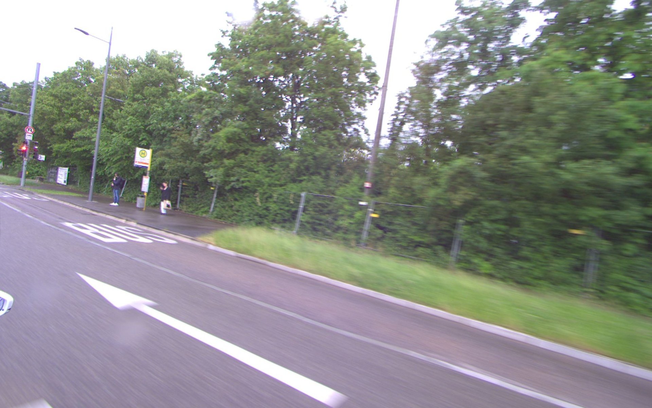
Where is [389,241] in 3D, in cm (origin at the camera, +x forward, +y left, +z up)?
(1276, -236, -105)

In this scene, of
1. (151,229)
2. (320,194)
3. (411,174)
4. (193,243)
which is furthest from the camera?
(320,194)

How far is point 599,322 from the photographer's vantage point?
5577 mm

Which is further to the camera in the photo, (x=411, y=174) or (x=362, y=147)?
(x=362, y=147)

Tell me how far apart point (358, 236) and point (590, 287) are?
7446 mm

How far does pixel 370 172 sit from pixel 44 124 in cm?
3170

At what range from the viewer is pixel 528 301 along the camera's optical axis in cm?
635

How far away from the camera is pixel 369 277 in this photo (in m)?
7.32

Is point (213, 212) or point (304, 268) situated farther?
point (213, 212)

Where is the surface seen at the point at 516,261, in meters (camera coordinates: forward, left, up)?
(9.85, -5.55, -1.36)

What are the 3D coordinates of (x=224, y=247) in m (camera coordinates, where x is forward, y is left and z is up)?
(10.12, 3.10, -0.98)

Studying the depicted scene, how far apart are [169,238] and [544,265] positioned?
11.7 m

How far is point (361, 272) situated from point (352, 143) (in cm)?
1058

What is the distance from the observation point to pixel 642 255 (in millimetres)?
8582

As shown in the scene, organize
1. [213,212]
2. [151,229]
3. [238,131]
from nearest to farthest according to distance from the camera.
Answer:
[151,229] → [238,131] → [213,212]

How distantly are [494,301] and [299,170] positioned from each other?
14.0 m

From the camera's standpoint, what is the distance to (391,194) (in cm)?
1309

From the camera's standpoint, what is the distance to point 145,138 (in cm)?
2293

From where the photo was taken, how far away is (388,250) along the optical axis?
12231 mm

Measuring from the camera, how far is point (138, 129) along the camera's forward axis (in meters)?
22.9

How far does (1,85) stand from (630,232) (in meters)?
77.6

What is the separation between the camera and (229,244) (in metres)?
10.1

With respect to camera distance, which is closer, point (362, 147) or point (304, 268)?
point (304, 268)
